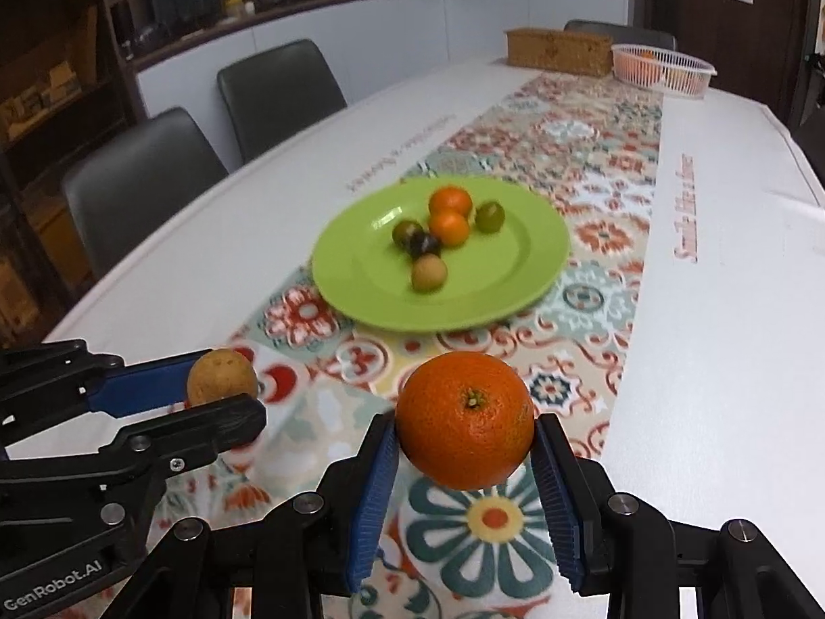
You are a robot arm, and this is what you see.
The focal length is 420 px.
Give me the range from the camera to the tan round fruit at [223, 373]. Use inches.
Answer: about 5.1 inches
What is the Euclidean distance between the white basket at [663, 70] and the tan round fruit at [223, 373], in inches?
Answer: about 37.9 inches
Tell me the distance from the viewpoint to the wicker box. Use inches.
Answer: about 34.2 inches
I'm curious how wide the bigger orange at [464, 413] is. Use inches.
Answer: about 1.6 inches
